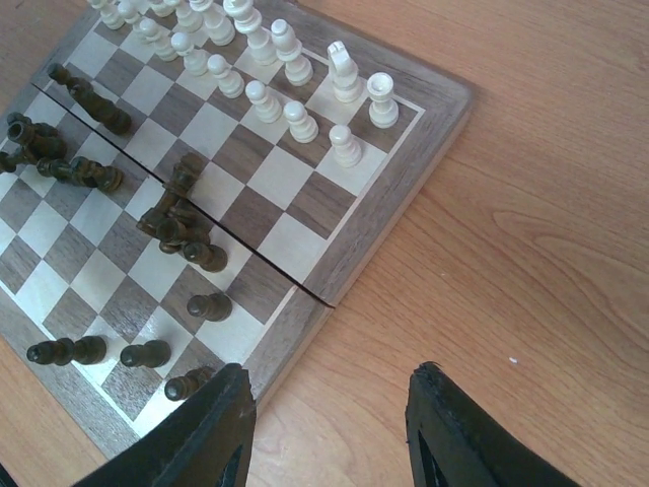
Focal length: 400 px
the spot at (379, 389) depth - 22.2 centimetres
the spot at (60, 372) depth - 24.1 centimetres
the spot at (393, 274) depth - 23.3 centimetres
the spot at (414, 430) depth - 8.5 centimetres
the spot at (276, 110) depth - 23.8 centimetres
